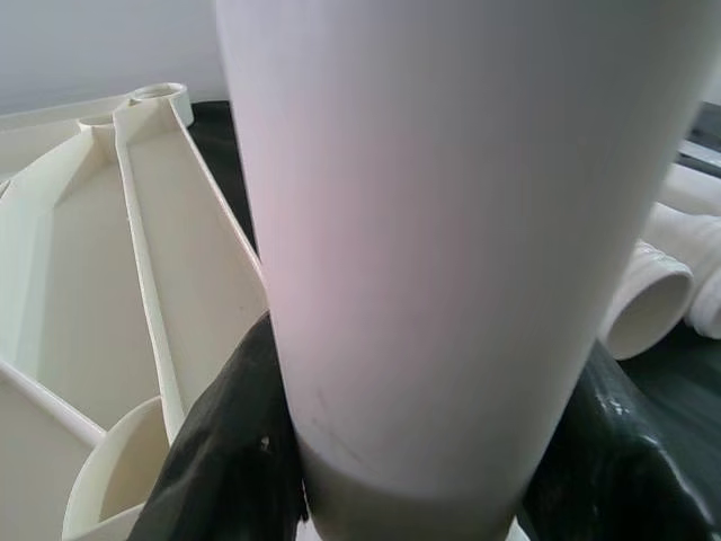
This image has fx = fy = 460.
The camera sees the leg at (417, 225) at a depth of 4.9 centimeters.
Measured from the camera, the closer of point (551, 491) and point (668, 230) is point (551, 491).
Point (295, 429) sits 6.2 centimeters from the camera.
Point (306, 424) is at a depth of 5.9 centimeters.
